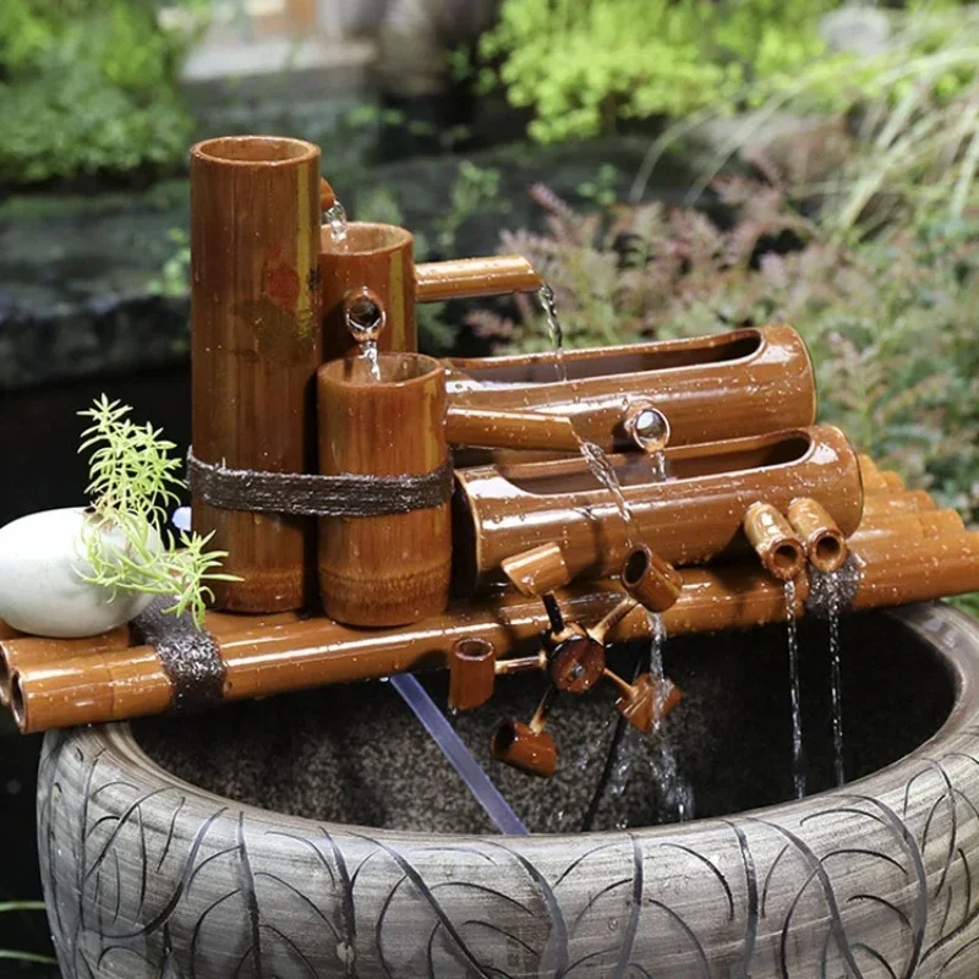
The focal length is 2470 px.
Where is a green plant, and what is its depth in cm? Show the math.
Location: (140, 514)
Opposite edges: (98, 399), (198, 624)
Span in pixels = √((198 - 98)² + (624 - 399)²) = 246 px
Actual span ≈ 13.1 cm
Depth = focal length · actual span / span in pixels = 2470 · 13.1 / 246 = 131.5 cm
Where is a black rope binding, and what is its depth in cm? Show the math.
Location: (317, 490)
Opposite edges: (190, 487), (449, 495)
Span in pixels = √((449 - 190)² + (495 - 487)²) = 259 px
Actual span ≈ 13.7 cm
Depth = focal length · actual span / span in pixels = 2470 · 13.7 / 259 = 130.7 cm
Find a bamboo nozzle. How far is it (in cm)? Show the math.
Location: (774, 541)
Opposite edges: (751, 504), (796, 576)
Span in pixels = √((796 - 751)² + (576 - 504)²) = 85 px
Actual span ≈ 4.6 cm
Depth = focal length · actual span / span in pixels = 2470 · 4.6 / 85 = 133.7 cm
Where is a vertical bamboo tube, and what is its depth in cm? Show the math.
Location: (257, 349)
Opposite edges: (250, 136), (261, 610)
Span in pixels = √((261 - 250)² + (610 - 136)²) = 474 px
Actual span ≈ 24.9 cm
Depth = focal length · actual span / span in pixels = 2470 · 24.9 / 474 = 129.8 cm
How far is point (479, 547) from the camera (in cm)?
131.8
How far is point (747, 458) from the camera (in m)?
1.420
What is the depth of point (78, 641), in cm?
129.7
